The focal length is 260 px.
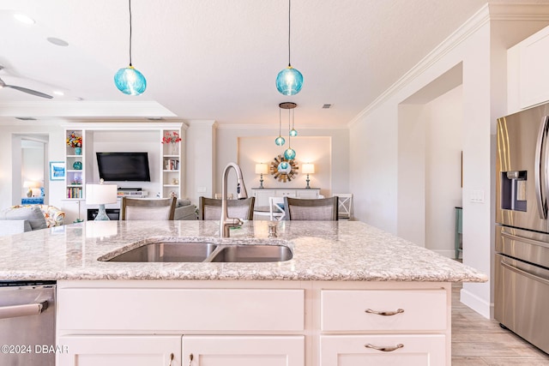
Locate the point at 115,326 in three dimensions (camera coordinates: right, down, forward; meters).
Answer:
(-0.52, 0.47, 0.85)

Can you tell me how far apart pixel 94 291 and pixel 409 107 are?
408 cm

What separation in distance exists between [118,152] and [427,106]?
6.36m

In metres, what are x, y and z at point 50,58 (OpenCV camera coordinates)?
(-2.86, -1.59, 3.30)

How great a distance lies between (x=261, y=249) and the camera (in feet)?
4.41

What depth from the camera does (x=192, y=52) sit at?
2.84m

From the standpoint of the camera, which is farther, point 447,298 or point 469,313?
point 469,313

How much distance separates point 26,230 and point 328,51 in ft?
12.6

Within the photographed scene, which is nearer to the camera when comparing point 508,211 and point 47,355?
point 47,355

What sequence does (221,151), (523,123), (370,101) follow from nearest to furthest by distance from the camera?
(523,123) < (370,101) < (221,151)

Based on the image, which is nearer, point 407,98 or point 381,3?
point 381,3

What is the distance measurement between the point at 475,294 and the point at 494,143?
132 centimetres

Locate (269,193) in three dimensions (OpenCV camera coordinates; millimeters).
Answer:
(-114, 250, 6285)

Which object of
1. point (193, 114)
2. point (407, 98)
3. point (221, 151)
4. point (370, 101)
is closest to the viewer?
point (407, 98)

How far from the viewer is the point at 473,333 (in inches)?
76.7

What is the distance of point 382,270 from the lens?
86 cm

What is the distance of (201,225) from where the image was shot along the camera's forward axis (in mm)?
1823

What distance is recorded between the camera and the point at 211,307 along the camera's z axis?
0.86m

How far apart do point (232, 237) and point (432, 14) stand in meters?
2.45

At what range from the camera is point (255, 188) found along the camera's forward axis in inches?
251

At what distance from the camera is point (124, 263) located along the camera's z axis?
3.02ft

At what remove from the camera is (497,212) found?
1.98 m

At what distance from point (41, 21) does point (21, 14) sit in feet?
0.66
